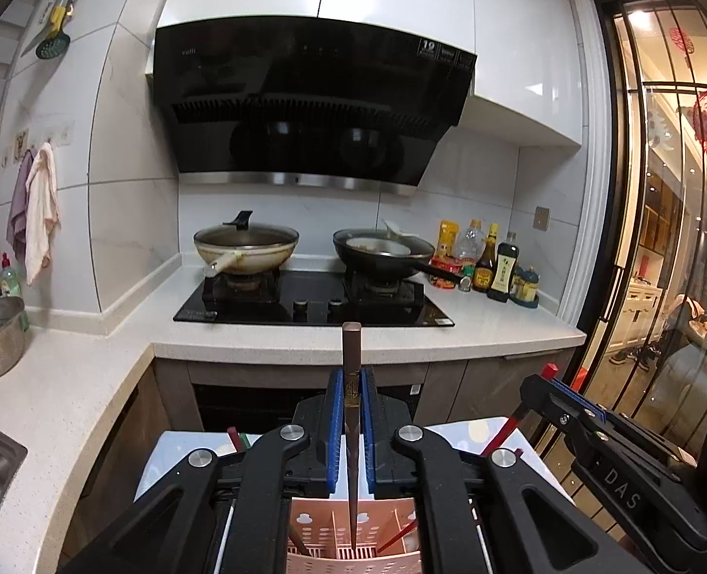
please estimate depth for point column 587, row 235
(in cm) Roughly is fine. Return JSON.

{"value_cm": 81}

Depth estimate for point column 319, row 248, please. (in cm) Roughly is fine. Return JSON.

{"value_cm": 116}

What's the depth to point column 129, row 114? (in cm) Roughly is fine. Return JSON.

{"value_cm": 51}

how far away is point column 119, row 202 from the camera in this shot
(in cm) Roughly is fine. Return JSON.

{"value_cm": 57}

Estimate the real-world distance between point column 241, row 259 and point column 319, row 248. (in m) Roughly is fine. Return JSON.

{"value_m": 0.46}

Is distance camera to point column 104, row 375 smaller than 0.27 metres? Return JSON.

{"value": false}

